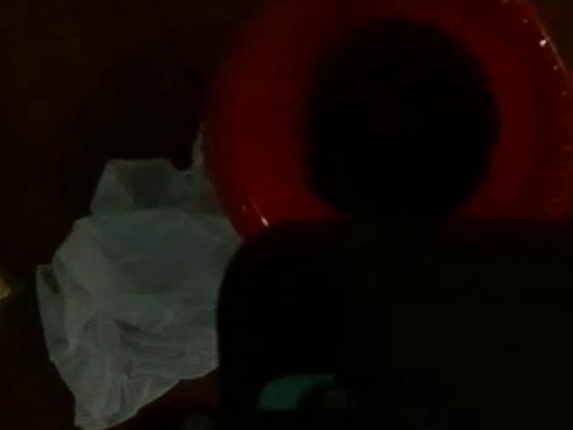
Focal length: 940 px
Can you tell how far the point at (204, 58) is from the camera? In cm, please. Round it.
43

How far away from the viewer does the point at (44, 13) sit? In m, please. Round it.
0.43

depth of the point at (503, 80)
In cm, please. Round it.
38

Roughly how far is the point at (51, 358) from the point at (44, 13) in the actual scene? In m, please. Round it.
0.18

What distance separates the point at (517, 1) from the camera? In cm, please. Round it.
35

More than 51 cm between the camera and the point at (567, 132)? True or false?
False

